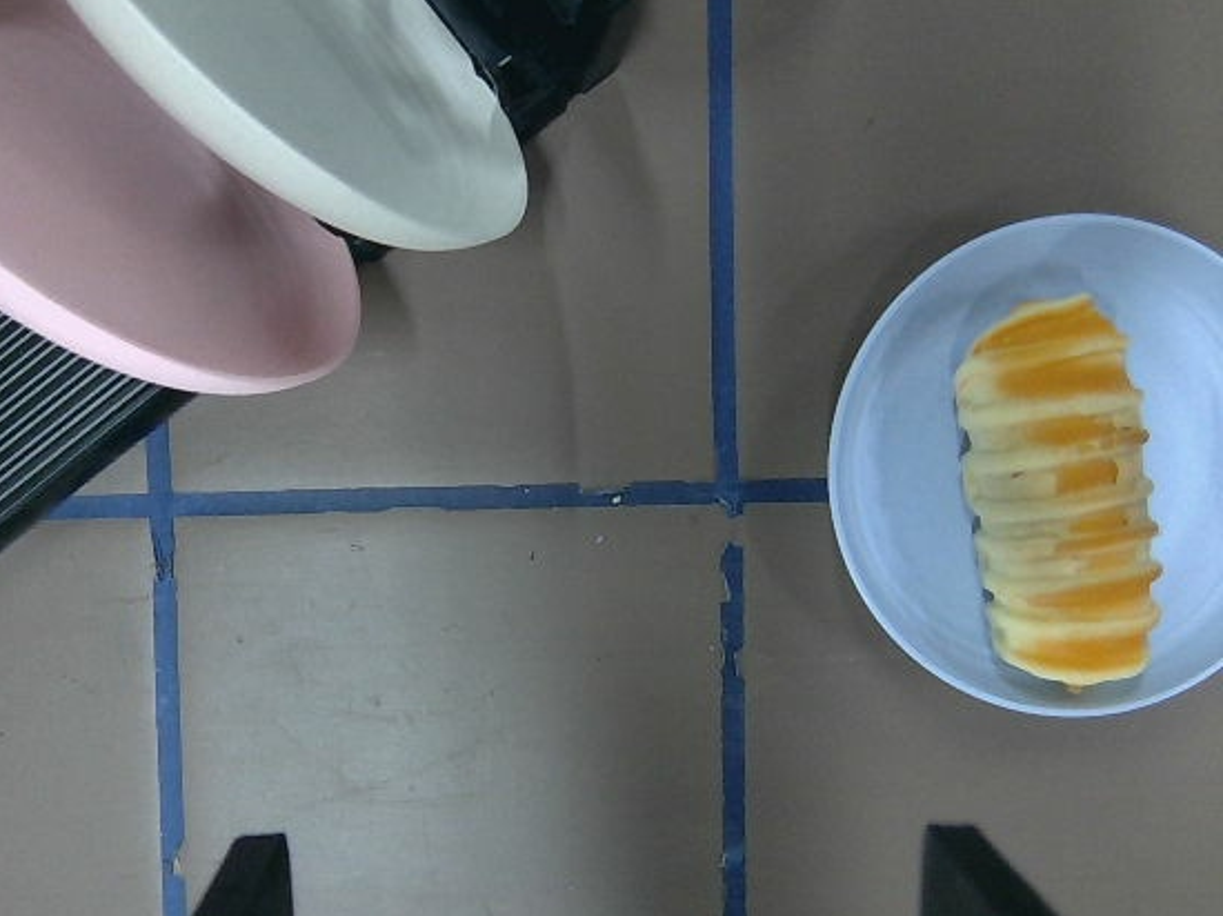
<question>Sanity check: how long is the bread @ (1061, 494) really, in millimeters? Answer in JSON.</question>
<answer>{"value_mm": 153}</answer>
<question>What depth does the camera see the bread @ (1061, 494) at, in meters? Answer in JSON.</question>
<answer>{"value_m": 0.39}</answer>
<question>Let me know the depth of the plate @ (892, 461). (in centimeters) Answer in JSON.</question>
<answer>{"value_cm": 43}</answer>
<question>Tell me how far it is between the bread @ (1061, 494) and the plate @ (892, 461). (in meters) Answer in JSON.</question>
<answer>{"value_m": 0.06}</answer>
